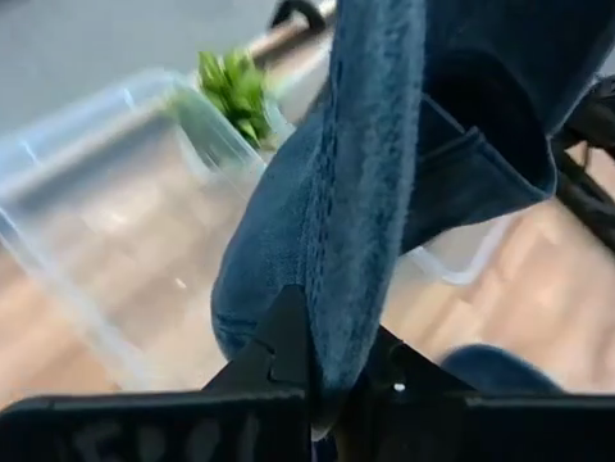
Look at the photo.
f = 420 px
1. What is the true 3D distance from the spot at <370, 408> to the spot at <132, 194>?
about 44.0 cm
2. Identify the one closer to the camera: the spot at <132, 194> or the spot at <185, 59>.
the spot at <132, 194>
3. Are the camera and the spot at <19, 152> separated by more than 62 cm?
no
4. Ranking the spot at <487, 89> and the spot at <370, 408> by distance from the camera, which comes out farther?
the spot at <487, 89>
